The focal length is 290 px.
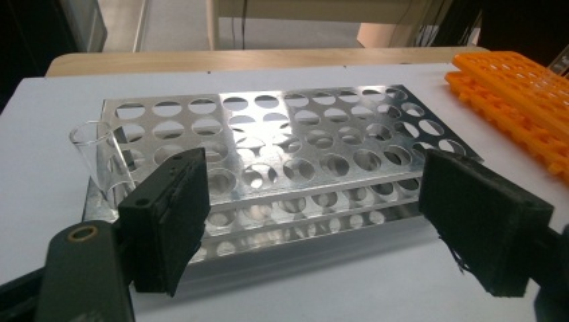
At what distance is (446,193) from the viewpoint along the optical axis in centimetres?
8.7

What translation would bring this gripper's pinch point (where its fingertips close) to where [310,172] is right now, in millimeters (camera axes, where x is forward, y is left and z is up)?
(59, -6, 1)

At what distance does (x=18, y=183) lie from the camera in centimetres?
22.7

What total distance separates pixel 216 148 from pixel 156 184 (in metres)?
0.10

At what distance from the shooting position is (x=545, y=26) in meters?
1.04

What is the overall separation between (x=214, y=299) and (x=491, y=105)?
15.53 inches

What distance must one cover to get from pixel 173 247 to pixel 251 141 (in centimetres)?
11.7

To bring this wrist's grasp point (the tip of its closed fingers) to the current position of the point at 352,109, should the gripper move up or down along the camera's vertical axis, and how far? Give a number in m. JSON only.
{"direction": "up", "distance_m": 0.047}

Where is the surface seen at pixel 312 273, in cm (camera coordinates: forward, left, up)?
(20.5, -1.9, -7.9)

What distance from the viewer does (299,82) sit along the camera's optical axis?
1.267 feet

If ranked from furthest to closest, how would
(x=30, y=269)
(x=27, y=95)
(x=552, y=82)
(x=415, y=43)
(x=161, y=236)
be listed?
1. (x=415, y=43)
2. (x=552, y=82)
3. (x=27, y=95)
4. (x=30, y=269)
5. (x=161, y=236)

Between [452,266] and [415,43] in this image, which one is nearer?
[452,266]

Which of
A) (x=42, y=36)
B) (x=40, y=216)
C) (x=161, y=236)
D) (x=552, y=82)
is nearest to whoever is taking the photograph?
(x=161, y=236)

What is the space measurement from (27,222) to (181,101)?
13.9 cm

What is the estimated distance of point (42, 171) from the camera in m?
0.24

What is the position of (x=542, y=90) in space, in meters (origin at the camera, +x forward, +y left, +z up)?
(0.351, -0.314, 0.086)

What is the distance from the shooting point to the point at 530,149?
0.33m

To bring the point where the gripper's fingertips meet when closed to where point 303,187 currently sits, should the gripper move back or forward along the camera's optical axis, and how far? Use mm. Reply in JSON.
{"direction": "forward", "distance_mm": 51}

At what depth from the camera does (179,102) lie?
0.20 meters

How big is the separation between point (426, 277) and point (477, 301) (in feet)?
0.12

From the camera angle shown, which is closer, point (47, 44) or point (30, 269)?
point (30, 269)

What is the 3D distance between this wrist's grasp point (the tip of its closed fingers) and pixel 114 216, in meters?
0.09

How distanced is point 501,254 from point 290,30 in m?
2.36

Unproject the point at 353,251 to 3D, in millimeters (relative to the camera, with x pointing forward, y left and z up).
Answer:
(221, -53, -69)

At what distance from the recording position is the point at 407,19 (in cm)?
157.4

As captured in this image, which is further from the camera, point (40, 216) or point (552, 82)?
point (552, 82)

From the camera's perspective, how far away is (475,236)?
76mm
